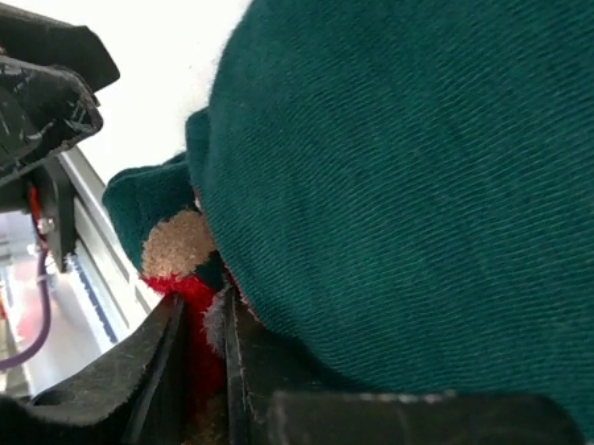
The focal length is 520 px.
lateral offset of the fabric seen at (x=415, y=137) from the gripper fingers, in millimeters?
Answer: right: 34 mm
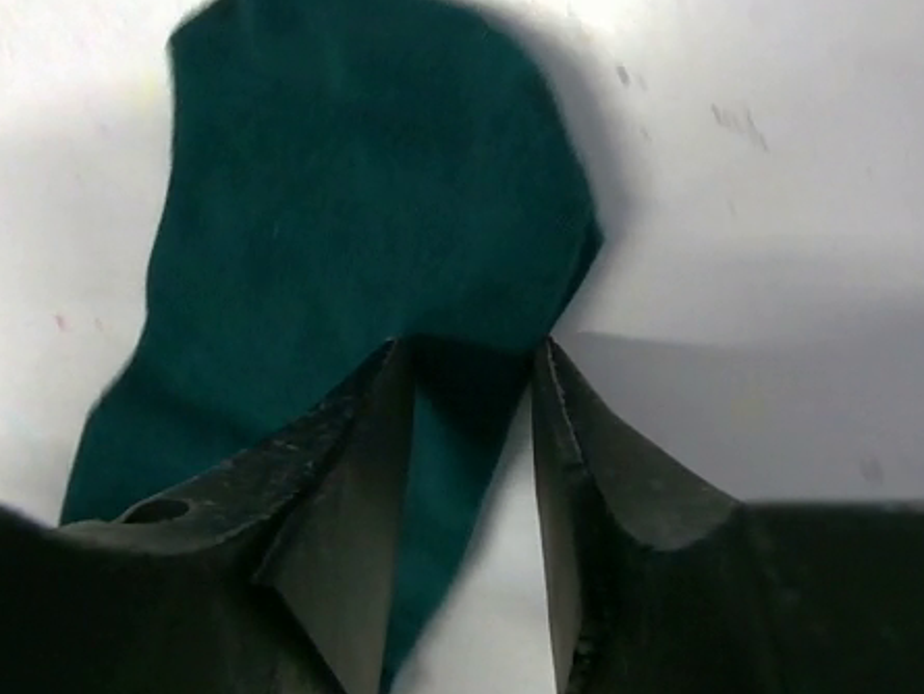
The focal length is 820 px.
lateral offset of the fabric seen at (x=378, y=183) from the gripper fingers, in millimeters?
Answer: left: 17 mm
